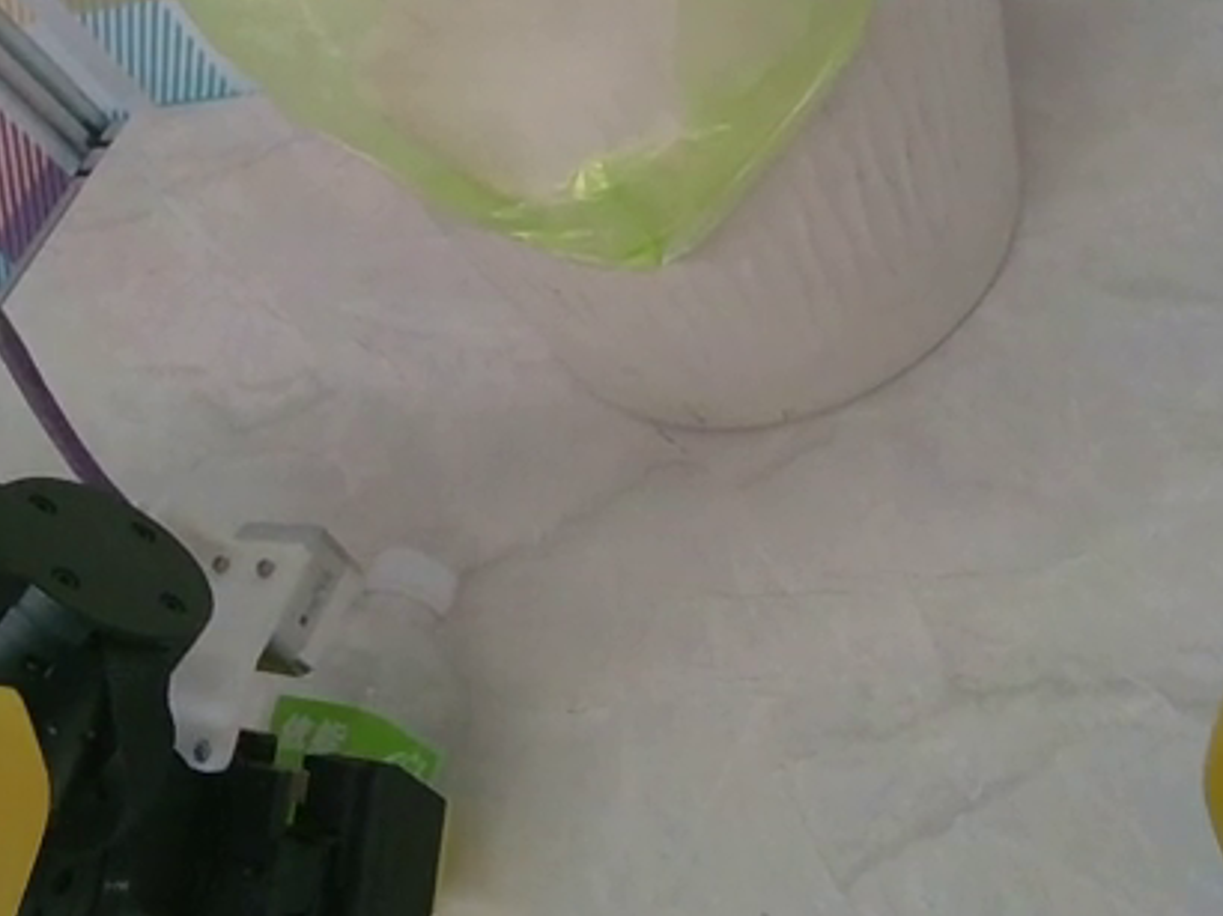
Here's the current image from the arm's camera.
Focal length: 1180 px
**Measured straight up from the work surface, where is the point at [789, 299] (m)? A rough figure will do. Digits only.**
0.08

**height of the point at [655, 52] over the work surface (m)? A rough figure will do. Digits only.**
0.20

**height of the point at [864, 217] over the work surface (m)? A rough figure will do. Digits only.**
0.10

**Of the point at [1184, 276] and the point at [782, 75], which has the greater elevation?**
point at [782, 75]

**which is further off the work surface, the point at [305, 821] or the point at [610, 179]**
point at [610, 179]

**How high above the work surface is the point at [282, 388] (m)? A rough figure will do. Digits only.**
0.00

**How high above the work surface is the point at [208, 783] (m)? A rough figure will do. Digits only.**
0.12

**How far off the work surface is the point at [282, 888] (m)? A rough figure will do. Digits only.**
0.10

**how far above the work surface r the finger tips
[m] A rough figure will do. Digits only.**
0.29

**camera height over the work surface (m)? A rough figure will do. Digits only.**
0.38

